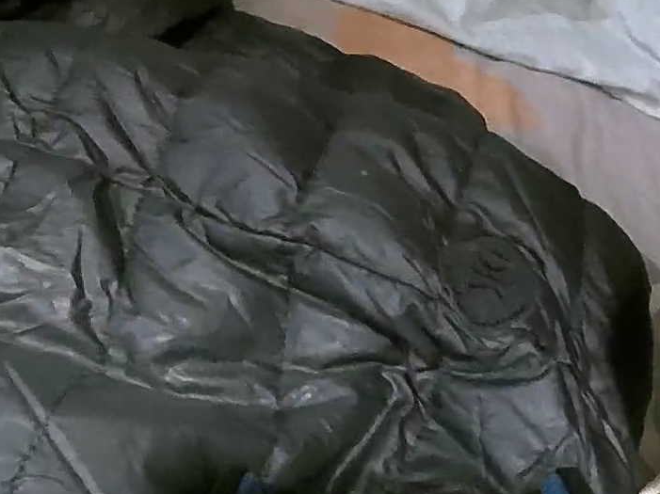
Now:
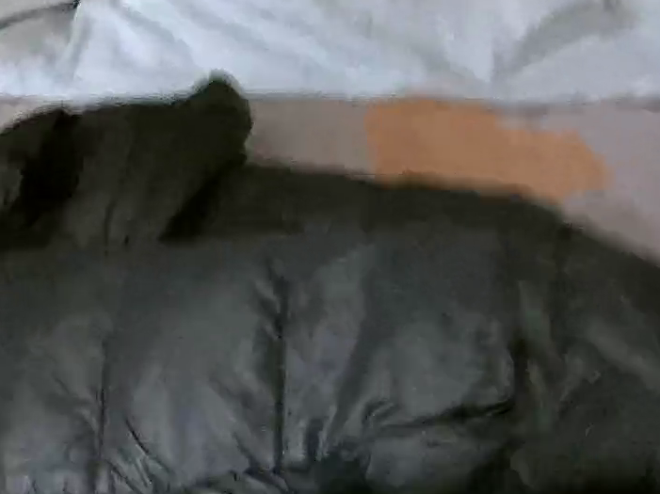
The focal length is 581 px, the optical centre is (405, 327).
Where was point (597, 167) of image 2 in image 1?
[527, 116]
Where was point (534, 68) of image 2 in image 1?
[499, 23]
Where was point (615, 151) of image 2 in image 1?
[546, 109]
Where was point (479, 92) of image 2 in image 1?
[446, 27]
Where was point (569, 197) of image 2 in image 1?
[495, 128]
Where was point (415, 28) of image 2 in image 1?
out of view
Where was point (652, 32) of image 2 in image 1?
[614, 29]
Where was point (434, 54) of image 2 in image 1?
out of view
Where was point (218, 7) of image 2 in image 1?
out of view
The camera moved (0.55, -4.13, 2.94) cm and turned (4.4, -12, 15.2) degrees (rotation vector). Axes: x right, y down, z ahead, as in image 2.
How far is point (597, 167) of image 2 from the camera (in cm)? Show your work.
In image 1: (527, 116)
Lens distortion: too large to triangulate
Depth by eye ≈ 28.8 cm
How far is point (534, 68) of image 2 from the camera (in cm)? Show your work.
In image 1: (499, 23)
Lens distortion: too large to triangulate
Depth by eye ≈ 31.6 cm
